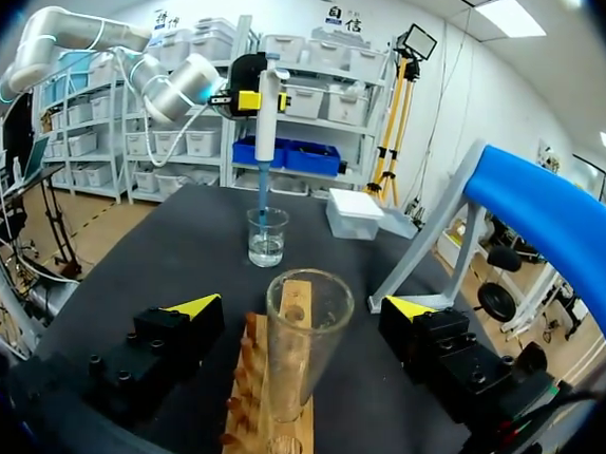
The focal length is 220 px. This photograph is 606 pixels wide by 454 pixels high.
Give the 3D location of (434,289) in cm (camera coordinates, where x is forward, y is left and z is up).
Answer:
(35.9, -24.9, -12.1)

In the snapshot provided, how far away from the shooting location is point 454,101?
181.1cm

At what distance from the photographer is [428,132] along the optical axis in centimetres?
200.8

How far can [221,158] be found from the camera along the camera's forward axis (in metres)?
1.69

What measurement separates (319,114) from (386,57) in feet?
2.45

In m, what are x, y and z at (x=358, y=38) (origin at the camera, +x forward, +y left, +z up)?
(1.561, -0.550, 1.856)

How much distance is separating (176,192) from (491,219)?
3.38m

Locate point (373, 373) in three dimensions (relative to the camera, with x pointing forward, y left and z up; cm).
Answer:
(21.4, -8.3, -17.5)

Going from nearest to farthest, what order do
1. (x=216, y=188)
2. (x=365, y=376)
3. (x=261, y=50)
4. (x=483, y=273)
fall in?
(x=365, y=376) → (x=216, y=188) → (x=261, y=50) → (x=483, y=273)

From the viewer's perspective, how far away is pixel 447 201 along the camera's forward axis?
22.2 centimetres

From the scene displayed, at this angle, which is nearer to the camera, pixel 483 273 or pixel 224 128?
pixel 224 128

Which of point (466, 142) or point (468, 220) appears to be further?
point (466, 142)

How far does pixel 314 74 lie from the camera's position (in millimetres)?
1510

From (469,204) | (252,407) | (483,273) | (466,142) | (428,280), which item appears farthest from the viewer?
(466,142)

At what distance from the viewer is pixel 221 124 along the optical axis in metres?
1.91

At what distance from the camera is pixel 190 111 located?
146.8 cm

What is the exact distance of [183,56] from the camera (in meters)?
1.26

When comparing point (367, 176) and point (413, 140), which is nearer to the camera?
point (367, 176)

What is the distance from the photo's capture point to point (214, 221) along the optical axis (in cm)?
46.5

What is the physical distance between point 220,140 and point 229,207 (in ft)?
5.05

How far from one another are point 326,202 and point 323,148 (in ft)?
5.16

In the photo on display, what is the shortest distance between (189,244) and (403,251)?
0.44 metres

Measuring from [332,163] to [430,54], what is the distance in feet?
3.98
